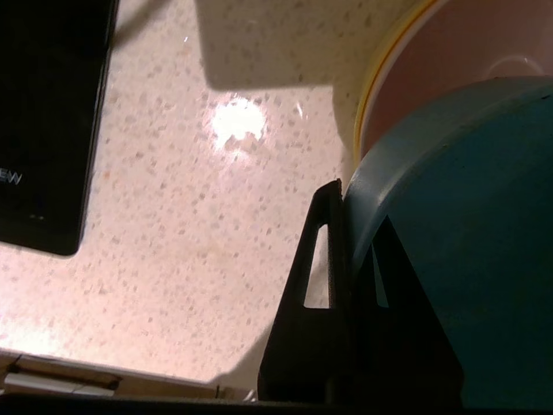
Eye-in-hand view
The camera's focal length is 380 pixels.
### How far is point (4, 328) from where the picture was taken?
The camera is 25.7 cm from point (4, 328).

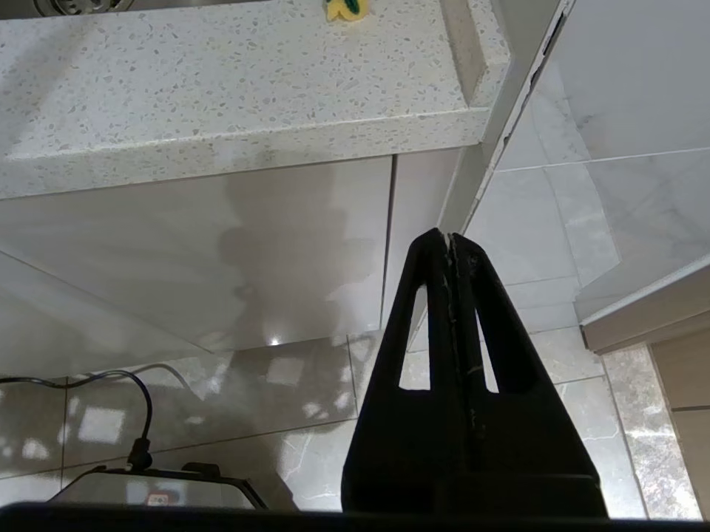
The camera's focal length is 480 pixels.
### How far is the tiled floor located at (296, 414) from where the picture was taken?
The camera is 96.4 cm from the tiled floor located at (296, 414).

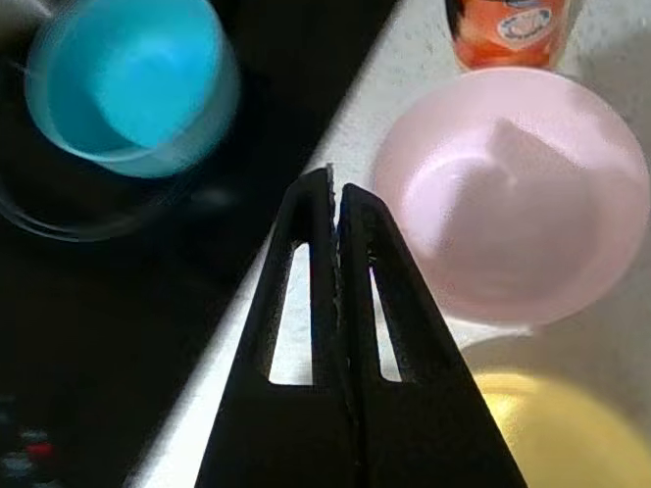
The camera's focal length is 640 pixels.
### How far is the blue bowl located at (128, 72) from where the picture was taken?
The camera is 38.6 cm from the blue bowl located at (128, 72).

